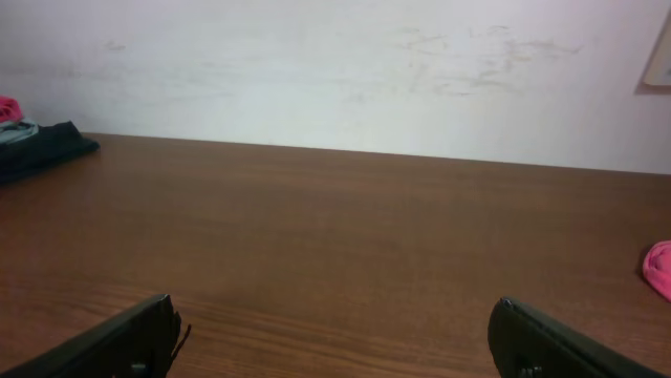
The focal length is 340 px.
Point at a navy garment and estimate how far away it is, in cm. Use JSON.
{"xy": [31, 155], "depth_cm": 54.6}
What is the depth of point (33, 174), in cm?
55.0
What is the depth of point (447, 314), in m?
0.30
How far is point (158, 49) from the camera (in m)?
0.61
